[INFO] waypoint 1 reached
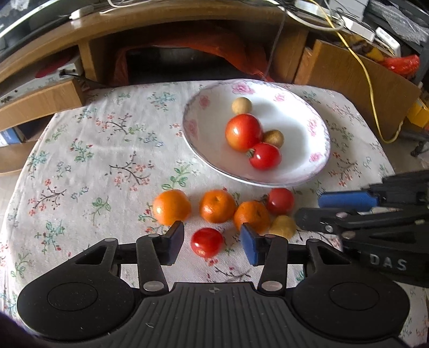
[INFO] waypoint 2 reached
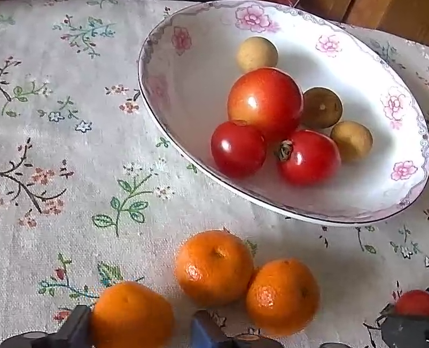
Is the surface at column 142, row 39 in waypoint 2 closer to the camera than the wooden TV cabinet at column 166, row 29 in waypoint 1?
yes

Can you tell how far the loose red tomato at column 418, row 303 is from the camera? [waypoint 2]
17 cm

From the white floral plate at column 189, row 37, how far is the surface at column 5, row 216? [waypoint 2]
16 cm

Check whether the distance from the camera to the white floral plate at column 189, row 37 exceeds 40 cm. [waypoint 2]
no

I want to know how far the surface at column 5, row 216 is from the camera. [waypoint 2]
17 cm

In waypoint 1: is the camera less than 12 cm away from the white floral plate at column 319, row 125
no

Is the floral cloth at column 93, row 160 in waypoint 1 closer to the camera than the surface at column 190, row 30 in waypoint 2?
yes

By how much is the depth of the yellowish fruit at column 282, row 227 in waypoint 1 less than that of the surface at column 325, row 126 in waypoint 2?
6 cm

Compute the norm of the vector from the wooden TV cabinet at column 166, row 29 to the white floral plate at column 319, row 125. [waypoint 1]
35 cm

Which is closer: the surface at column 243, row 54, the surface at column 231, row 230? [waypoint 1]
the surface at column 231, row 230

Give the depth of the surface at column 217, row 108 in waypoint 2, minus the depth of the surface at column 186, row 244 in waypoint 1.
6 cm

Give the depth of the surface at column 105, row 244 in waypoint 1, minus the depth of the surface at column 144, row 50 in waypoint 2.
-13 cm

